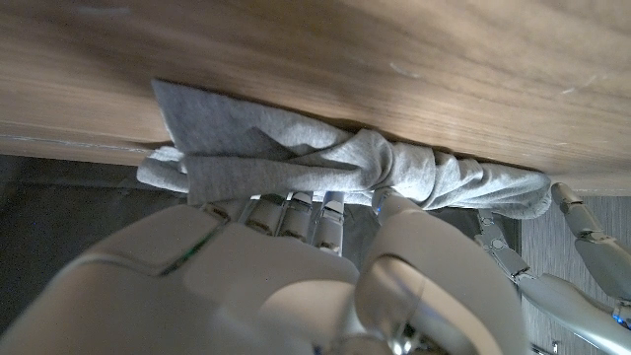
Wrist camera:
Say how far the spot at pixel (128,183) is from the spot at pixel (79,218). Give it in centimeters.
11 cm
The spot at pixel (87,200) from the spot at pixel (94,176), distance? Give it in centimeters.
5 cm
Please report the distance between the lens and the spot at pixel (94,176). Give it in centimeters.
46 cm
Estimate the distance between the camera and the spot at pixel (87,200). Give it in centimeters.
45 cm
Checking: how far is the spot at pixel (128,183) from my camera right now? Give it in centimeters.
48 cm
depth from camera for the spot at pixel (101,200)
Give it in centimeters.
46 cm
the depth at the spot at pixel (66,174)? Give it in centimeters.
44 cm
